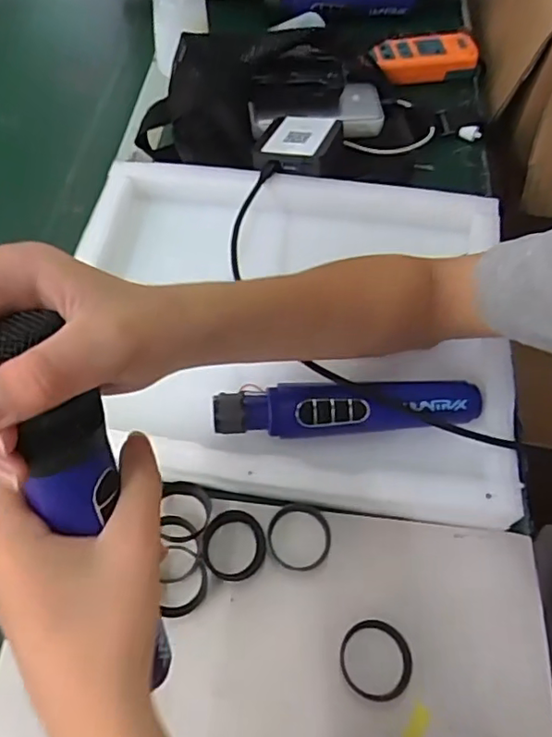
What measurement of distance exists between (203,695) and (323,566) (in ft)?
0.357

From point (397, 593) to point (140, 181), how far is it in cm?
40.0

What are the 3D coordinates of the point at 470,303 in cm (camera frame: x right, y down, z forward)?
(12.4, -4.2, 37.9)

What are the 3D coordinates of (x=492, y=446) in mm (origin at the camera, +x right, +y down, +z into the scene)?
(149, 53, 413)

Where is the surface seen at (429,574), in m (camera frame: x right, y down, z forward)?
(0.104, 0.140, 0.410)

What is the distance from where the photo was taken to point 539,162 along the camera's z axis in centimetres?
64.6

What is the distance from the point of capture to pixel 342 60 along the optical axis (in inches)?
24.09

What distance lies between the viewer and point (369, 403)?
414 mm

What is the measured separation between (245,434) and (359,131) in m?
0.367

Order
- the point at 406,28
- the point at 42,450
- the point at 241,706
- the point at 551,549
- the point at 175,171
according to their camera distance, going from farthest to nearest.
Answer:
the point at 406,28 > the point at 551,549 > the point at 175,171 > the point at 241,706 > the point at 42,450

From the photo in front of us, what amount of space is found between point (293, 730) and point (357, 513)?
0.139 meters

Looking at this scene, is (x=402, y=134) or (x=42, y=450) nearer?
(x=42, y=450)

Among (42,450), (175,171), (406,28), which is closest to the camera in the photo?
(42,450)

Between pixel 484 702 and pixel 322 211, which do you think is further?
pixel 322 211

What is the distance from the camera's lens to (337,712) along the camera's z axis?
369 mm

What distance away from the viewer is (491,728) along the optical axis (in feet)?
1.201

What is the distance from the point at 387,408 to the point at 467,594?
0.434ft

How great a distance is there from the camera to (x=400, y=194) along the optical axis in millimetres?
525

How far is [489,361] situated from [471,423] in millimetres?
50

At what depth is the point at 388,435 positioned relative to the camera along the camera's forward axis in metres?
0.428

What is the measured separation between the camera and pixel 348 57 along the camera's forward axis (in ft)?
2.034

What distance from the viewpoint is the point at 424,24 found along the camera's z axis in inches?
29.54

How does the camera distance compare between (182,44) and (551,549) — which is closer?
(182,44)
